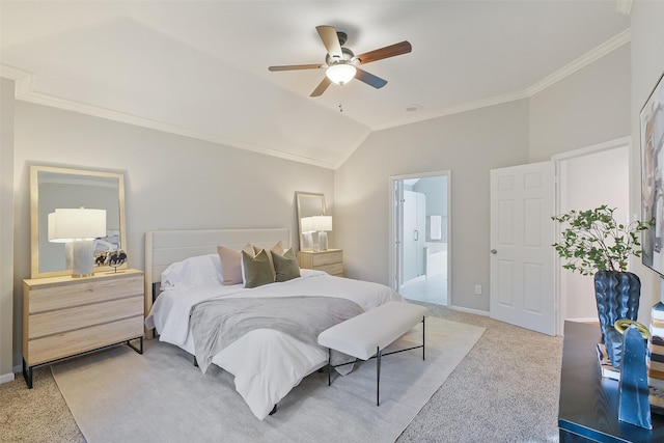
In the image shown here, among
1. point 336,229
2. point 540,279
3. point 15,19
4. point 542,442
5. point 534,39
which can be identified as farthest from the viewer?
point 336,229

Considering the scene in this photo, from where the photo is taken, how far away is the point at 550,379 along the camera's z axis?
255 cm

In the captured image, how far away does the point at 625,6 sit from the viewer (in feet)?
7.37

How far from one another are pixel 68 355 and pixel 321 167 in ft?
14.4

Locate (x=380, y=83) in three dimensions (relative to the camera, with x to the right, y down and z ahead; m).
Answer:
(0.44, -1.26, 2.80)

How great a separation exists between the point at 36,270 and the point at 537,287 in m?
5.24

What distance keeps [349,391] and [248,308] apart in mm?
1053

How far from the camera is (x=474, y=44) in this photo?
2.89 m

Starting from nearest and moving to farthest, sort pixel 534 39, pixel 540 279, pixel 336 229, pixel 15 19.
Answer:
pixel 15 19 → pixel 534 39 → pixel 540 279 → pixel 336 229

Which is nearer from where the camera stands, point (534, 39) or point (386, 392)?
point (386, 392)

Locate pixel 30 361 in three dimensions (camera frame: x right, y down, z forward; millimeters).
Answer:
(-2399, 1115, 2443)

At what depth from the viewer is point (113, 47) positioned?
107 inches

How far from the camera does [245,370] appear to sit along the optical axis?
2111 millimetres

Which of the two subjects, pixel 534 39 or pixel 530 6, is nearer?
pixel 530 6

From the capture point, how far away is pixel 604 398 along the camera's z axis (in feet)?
3.60

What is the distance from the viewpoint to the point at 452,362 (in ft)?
9.41

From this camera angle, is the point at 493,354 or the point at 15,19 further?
the point at 493,354

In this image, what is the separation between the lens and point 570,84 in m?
3.39

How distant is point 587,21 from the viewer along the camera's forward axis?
102 inches

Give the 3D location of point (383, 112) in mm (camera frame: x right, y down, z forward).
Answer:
(789, -1675, 4719)

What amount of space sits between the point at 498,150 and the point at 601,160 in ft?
3.64

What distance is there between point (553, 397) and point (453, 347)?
3.30 ft

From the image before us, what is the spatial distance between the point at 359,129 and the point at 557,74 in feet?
9.28
